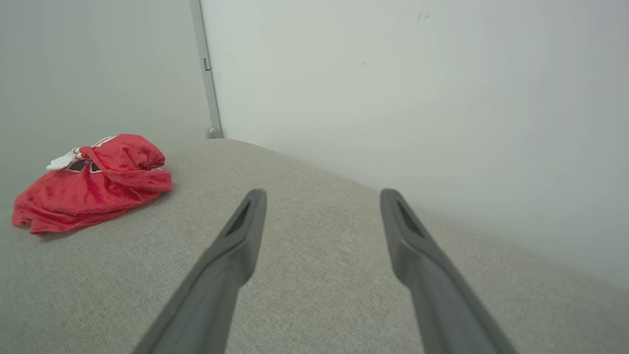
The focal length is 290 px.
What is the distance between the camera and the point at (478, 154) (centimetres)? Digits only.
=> 51.9
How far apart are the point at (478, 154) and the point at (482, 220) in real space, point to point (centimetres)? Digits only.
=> 13.6
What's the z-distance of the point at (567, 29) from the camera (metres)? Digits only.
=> 0.386
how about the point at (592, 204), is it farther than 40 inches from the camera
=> Nope
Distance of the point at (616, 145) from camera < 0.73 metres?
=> Yep
